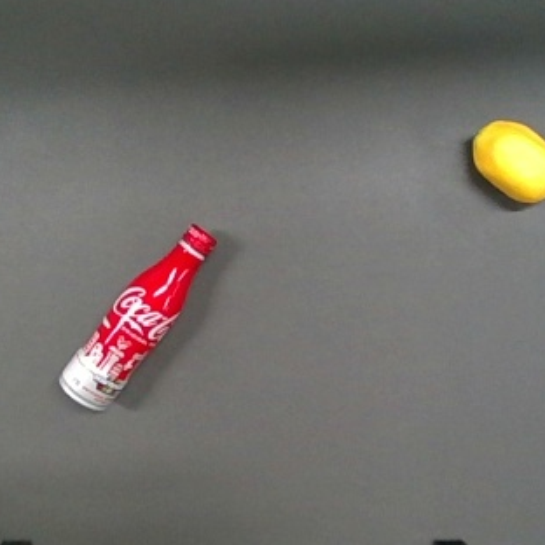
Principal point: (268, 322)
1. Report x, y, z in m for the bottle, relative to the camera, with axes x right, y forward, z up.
(-0.106, 0.584, 0.009)
